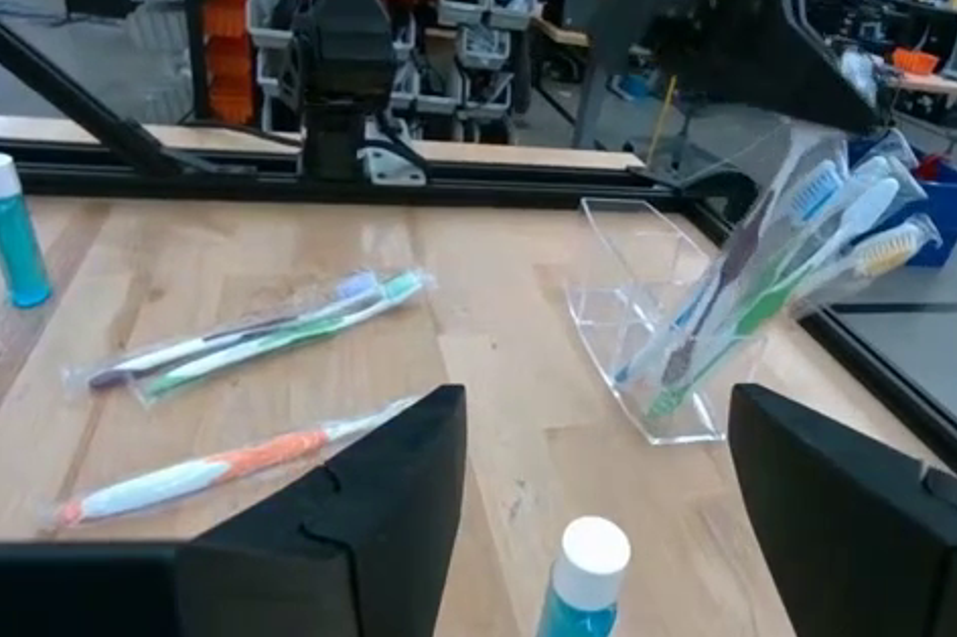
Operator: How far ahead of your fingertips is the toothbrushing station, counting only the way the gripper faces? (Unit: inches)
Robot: 10.7 inches
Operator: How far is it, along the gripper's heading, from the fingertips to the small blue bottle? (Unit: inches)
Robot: 2.6 inches
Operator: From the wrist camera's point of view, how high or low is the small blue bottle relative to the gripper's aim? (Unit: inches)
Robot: down 4.1 inches
